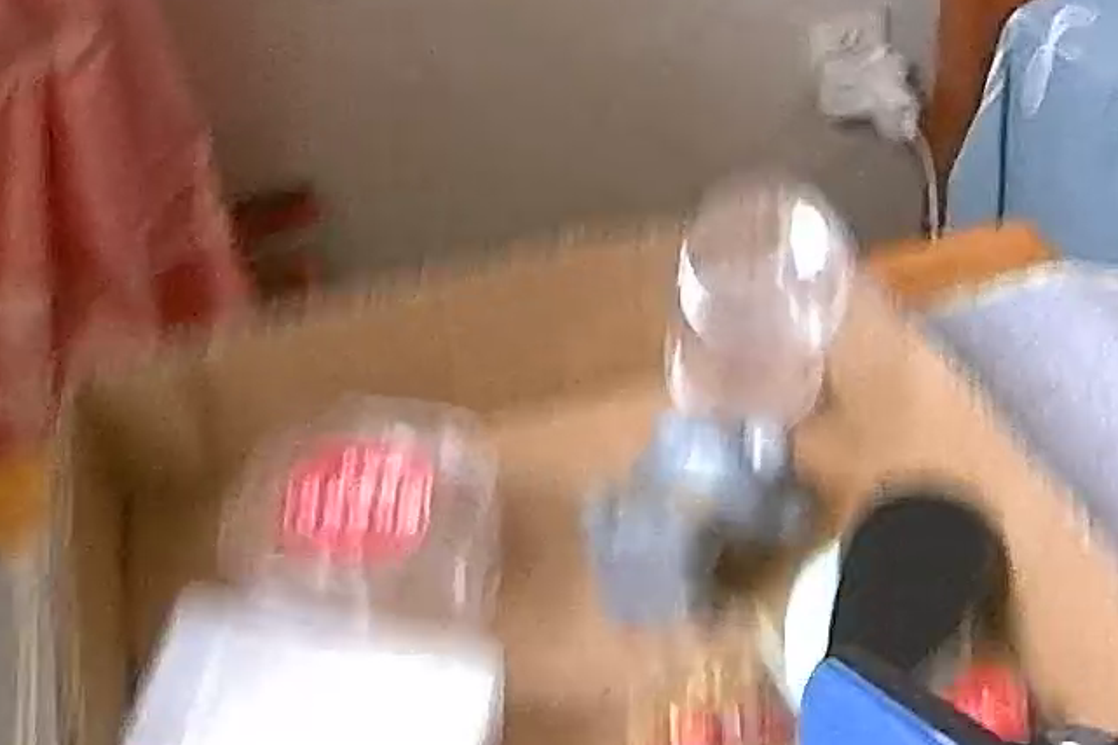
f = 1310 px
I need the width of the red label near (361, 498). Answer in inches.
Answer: 1.7in.
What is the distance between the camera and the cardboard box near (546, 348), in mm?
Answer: 430mm.
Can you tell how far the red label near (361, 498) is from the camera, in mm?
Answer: 361mm.
